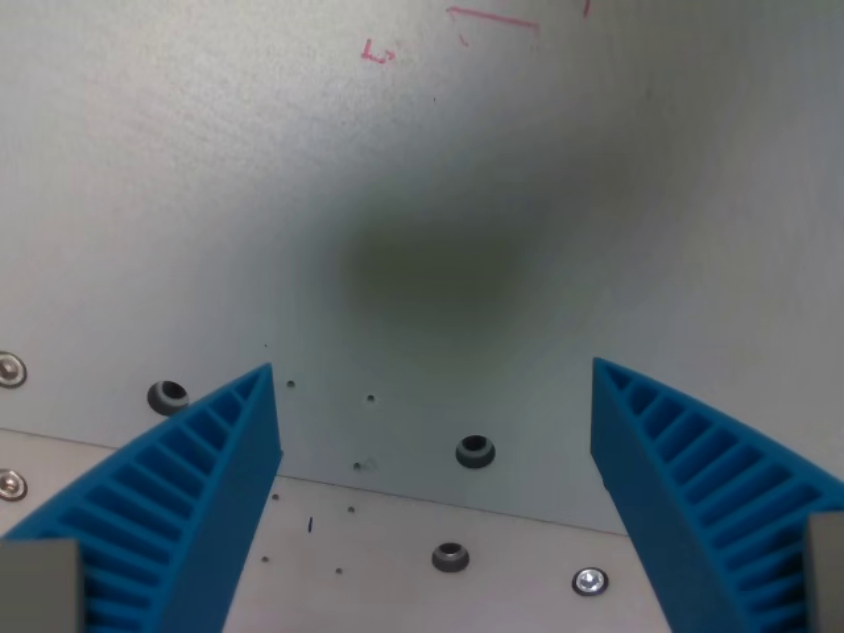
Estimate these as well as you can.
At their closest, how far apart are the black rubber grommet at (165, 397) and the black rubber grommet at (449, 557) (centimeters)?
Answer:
13.6
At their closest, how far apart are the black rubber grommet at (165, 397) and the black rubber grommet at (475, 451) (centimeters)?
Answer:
12.3
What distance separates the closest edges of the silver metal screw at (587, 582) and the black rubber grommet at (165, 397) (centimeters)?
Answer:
20.1
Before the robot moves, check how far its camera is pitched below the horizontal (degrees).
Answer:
68
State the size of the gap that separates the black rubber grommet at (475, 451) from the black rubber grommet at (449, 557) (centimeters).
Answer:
4.2
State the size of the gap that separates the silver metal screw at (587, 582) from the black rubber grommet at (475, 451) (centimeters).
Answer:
7.4
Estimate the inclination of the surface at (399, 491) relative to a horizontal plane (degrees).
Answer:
0
